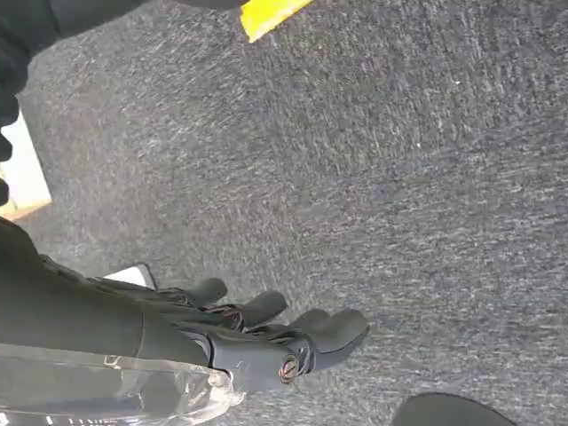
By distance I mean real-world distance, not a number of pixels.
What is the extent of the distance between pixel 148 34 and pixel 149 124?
9.13 inches

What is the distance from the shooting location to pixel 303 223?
827 mm

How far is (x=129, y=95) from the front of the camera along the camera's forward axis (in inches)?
42.44

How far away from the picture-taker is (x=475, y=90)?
58.9 centimetres

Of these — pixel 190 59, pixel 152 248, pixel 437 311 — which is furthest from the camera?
pixel 152 248

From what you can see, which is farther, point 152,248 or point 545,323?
point 152,248

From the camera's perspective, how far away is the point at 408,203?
2.261 ft

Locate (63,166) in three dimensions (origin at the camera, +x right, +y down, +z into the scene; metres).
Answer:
(-0.828, -0.175, 1.398)

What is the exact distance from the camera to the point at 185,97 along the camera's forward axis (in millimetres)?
951

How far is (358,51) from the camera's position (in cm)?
67.2

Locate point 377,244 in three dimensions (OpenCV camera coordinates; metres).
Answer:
(0.178, 0.060, 0.742)

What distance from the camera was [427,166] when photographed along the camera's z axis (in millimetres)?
655

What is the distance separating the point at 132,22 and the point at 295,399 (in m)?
1.08

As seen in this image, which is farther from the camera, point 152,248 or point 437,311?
point 152,248

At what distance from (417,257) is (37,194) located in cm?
157.8

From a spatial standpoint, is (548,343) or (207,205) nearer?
(548,343)

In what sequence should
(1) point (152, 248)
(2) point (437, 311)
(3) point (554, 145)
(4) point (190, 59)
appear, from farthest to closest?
(1) point (152, 248), (4) point (190, 59), (2) point (437, 311), (3) point (554, 145)

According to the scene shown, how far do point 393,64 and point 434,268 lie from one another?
359 millimetres

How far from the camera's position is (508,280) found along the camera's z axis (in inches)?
24.78

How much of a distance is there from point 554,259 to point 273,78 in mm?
582

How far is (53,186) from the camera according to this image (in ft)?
4.89

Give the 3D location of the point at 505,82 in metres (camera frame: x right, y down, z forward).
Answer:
(0.318, -0.189, 0.564)

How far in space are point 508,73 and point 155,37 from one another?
0.80 metres
